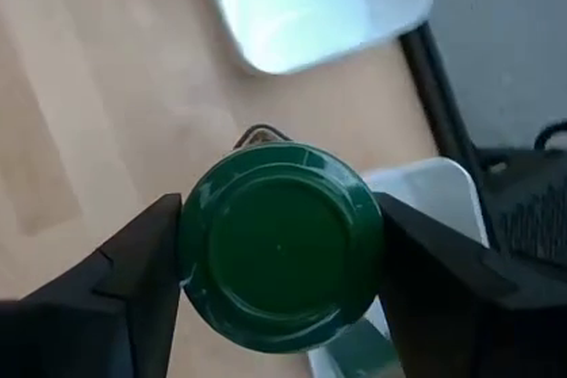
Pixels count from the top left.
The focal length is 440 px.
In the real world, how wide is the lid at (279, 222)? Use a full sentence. Width-wise, the lid at (279, 222) comes in at 4.2 cm.
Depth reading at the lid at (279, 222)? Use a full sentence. The lid at (279, 222) appears at a camera distance of 8.7 cm.
